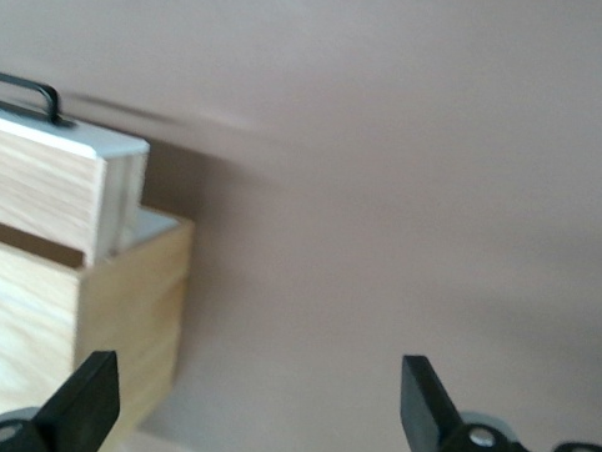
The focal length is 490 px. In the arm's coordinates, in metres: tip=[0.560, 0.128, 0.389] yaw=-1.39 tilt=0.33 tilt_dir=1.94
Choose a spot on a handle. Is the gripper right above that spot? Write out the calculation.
Handle: pixel (51, 111)
Where the gripper would land: (393, 183)
Error right in the picture ~ -0.312 m
Error up in the picture ~ 0.083 m
Picture right, in the arm's axes = (cos(yaw), sin(yaw)) = (cos(-1.39), sin(-1.39)) = (0.180, -0.984)
Picture up, in the arm's axes = (-sin(yaw), cos(yaw)) = (0.984, 0.180)
Move = error right * picture right + error up * picture up = -0.312 * (0.180, -0.984) + 0.083 * (0.984, 0.180) = (0.026, 0.322) m
New position = tip + move = (0.560, 0.128) + (0.026, 0.322) = (0.586, 0.450) m
Length of the move = sqrt(0.026**2 + 0.322**2) = 0.323 m
Lined up (within 0.02 m)? 0.323 >= 0.02, so no
